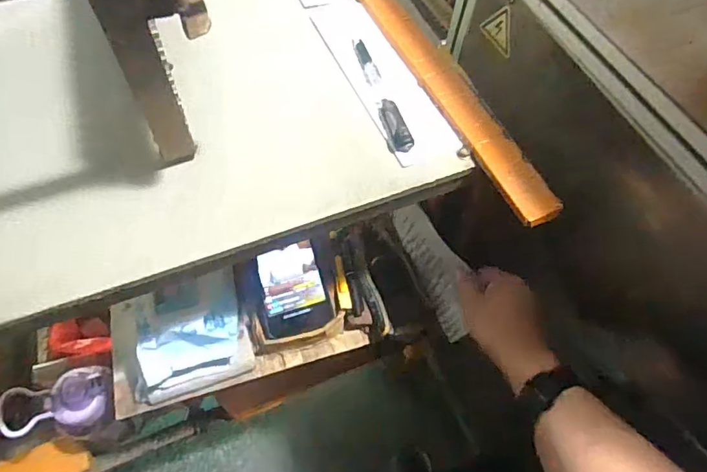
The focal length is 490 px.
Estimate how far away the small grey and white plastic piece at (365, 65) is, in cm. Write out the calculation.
Endpoints: (357, 39), (376, 85)
True size ≈ 4.8 cm
Apparent size = √((376 - 357)² + (85 - 39)²) = 50 px
Distance = focal length × true size / apparent size = 490 × 4.8 / 50 = 47.0 cm
